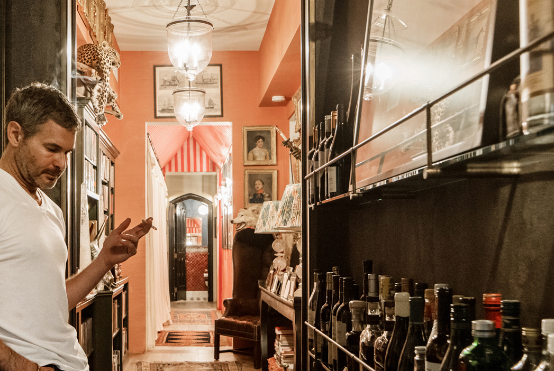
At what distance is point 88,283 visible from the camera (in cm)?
237

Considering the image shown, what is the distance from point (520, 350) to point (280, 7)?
219 inches

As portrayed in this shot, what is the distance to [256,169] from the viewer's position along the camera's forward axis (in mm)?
8517

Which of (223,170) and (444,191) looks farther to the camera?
(223,170)

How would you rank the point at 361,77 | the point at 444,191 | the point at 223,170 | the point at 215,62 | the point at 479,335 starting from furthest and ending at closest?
the point at 223,170 > the point at 215,62 > the point at 361,77 > the point at 444,191 > the point at 479,335

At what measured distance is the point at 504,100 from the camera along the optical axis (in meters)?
1.36

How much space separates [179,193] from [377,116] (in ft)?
46.9

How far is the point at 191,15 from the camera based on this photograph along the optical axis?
7157 mm

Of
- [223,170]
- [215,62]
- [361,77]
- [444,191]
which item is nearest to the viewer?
[444,191]

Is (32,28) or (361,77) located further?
(32,28)

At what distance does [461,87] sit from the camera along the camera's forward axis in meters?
1.20

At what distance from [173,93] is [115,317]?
94.6 inches

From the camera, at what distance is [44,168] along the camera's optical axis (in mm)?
1995

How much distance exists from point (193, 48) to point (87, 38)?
1123 millimetres

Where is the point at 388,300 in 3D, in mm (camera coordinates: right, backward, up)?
(301, -2066, -316)

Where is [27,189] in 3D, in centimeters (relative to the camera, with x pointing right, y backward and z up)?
(-73, -205, -1)

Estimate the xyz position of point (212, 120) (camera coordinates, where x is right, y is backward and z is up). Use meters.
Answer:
(-0.76, -8.49, 0.77)

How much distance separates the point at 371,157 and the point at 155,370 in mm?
5261

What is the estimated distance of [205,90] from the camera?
8537 mm

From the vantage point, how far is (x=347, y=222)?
3.08m

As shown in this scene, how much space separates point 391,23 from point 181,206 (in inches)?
578

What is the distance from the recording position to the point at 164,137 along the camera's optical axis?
37.2 ft

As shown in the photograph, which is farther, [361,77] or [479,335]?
[361,77]
